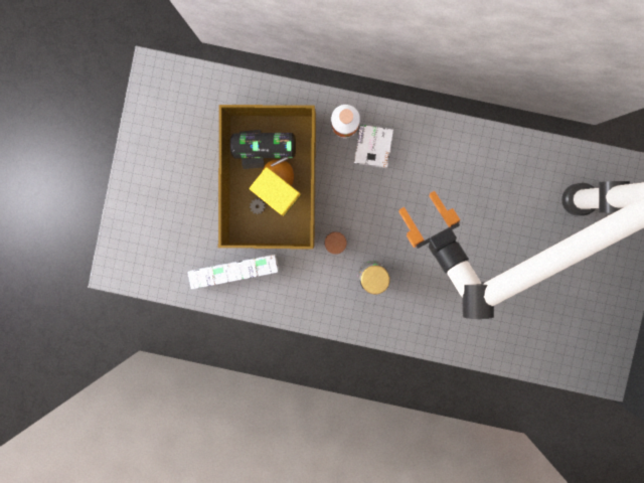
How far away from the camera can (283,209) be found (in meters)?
1.38

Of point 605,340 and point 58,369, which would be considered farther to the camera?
point 58,369

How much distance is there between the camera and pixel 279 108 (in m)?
1.38

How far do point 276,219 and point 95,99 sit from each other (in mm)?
976

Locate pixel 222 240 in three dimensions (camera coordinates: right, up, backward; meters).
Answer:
(-0.213, 0.001, -1.410)

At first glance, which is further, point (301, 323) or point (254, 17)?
point (254, 17)

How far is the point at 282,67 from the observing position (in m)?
2.10

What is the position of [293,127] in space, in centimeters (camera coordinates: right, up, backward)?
(-6.5, 25.9, -148.6)

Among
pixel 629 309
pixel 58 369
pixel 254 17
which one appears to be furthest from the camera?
pixel 58 369

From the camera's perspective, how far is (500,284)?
3.722ft

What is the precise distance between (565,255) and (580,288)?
1.509ft

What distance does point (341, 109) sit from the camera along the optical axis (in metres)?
1.38

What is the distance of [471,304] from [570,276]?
453 mm

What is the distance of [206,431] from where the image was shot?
1560 mm

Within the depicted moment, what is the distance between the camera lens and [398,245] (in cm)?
149.5

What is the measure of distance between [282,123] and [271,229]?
0.24 m

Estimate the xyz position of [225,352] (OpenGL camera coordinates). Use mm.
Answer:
(-314, -363, -2143)

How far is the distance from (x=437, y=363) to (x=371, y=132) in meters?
0.97

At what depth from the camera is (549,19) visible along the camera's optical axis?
1266 millimetres

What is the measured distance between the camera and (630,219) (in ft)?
3.38

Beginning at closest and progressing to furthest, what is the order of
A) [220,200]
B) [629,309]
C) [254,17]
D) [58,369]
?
[220,200]
[629,309]
[254,17]
[58,369]

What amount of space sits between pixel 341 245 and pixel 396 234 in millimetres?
133
